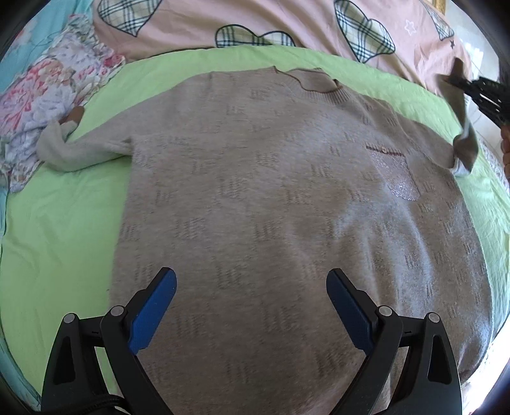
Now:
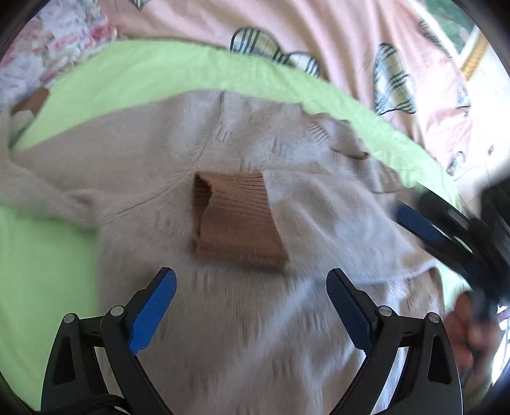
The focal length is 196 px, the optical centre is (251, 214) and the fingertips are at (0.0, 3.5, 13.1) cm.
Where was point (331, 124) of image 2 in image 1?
[302, 72]
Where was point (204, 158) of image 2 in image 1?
[202, 111]
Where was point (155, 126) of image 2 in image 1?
[167, 104]
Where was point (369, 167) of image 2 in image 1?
[347, 96]
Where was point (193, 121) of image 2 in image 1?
[192, 94]
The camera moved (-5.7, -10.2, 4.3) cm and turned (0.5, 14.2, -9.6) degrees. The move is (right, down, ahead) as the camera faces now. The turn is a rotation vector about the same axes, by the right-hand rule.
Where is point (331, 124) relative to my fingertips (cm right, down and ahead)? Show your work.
Match in image 1: (302, 72)
Lens distortion: too large to triangulate
Estimated depth ≈ 26.8 cm
Right of the camera ≈ 12.6 cm
Down from the camera ≈ -14.1 cm
From the fingertips = (right, down, depth) - fingertips = (12.6, -14.1, 26.8) - (0.0, 3.5, 13.1) = (12.6, -17.6, 13.7) cm
Would closing now pinch that exact spot? no
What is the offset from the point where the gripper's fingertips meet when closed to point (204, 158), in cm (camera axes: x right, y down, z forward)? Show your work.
Match in image 1: (202, 111)
Lens distortion: too large to triangulate
Estimated depth ≈ 17.3 cm
Right of the camera ≈ -4.4 cm
Down from the camera ≈ -5.2 cm
From the fingertips = (right, down, depth) - fingertips = (-4.4, -5.2, 17.3) - (0.0, 3.5, 13.1) = (-4.4, -8.7, 4.2) cm
Would closing now pinch that exact spot? no
